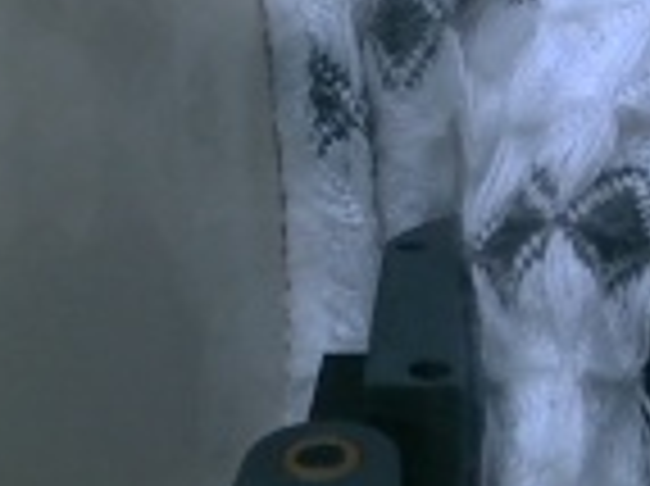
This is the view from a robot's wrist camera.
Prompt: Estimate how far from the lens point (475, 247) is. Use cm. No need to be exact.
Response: about 9 centimetres

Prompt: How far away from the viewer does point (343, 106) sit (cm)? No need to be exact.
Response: about 11 centimetres

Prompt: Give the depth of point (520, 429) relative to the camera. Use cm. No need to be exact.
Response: about 8 centimetres

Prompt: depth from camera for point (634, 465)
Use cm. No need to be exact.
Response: about 8 centimetres

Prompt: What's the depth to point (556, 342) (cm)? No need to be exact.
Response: about 9 centimetres

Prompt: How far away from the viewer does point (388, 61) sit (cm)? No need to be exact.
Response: about 10 centimetres

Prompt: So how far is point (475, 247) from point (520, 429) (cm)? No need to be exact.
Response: about 2 centimetres

